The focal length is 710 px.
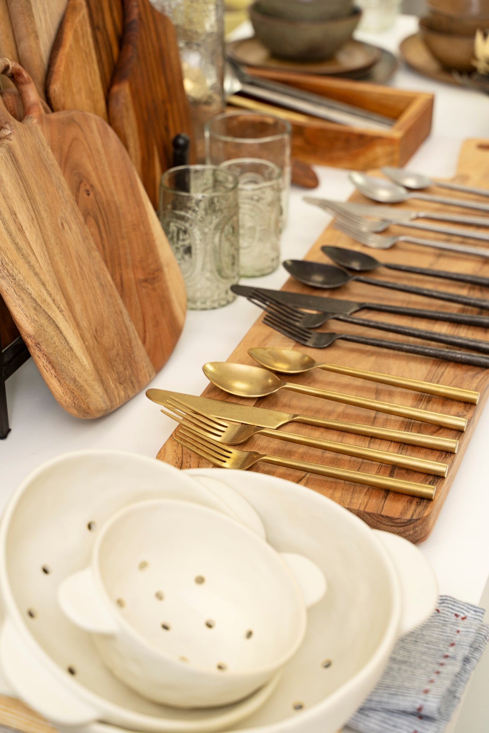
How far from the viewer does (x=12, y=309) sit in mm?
501

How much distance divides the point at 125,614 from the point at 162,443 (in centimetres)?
25

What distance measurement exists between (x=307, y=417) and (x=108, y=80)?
0.42 meters

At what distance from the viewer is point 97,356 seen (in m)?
0.56

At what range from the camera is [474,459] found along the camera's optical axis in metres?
0.58

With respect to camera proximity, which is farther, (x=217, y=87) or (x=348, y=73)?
(x=348, y=73)

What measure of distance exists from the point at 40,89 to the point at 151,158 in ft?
0.60

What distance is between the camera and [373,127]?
1077mm

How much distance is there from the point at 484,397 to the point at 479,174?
0.48 metres

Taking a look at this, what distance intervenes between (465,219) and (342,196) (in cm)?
19

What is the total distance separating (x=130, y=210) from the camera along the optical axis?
645 mm

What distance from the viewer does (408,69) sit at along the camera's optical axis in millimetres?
1391

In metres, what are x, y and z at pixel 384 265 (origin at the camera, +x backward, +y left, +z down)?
(-0.76, -0.15, -0.11)

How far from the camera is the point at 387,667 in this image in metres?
0.40

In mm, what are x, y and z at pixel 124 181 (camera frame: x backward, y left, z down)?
(-646, 109, -170)

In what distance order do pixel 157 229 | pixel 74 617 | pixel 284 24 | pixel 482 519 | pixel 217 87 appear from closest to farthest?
pixel 74 617, pixel 482 519, pixel 157 229, pixel 217 87, pixel 284 24

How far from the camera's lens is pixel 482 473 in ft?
1.85

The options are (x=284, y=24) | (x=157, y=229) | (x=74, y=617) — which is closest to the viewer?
(x=74, y=617)

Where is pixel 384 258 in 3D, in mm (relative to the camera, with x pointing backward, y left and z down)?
(-804, -159, -123)

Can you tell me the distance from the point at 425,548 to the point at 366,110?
0.86m

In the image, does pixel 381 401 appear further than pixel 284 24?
No

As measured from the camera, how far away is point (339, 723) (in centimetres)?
29

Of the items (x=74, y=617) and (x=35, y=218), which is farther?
(x=35, y=218)
